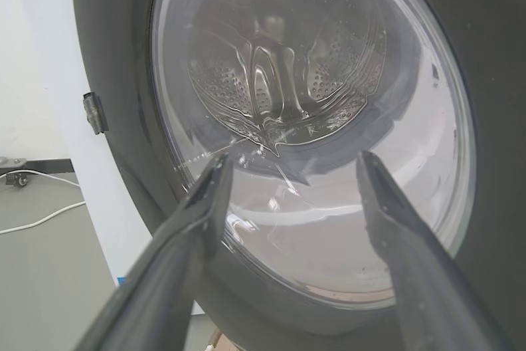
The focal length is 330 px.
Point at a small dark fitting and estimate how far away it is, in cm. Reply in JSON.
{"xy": [95, 112], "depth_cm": 36.7}
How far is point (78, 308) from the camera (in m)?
0.646
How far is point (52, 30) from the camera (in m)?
0.348
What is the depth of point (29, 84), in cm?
91.8
